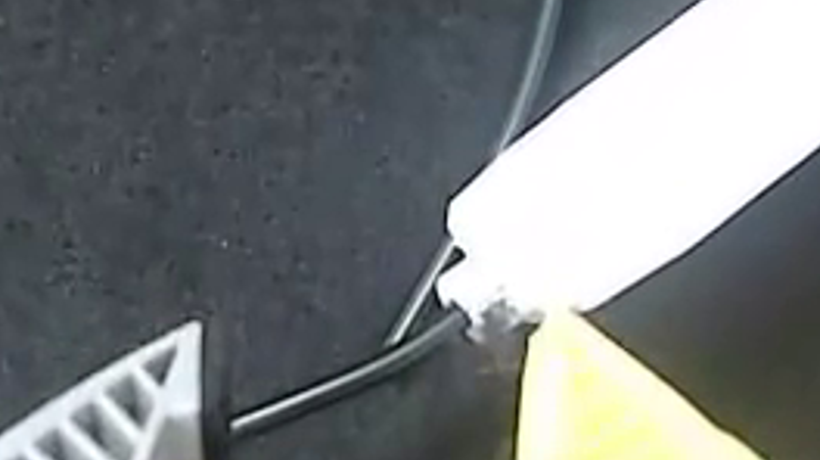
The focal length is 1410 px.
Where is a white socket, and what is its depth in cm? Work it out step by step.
Location: (675, 160)
Opposite edges: (596, 77), (712, 232)
Apparent span = sqrt((712 - 596)**2 + (232 - 77)**2) = 194 px
Real span ~ 2.1 cm
Distance = focal length * real span / apparent span = 1410 * 2.1 / 194 = 15.3 cm
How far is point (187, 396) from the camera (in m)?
0.116
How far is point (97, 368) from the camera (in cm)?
17.8
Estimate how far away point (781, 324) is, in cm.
17.5
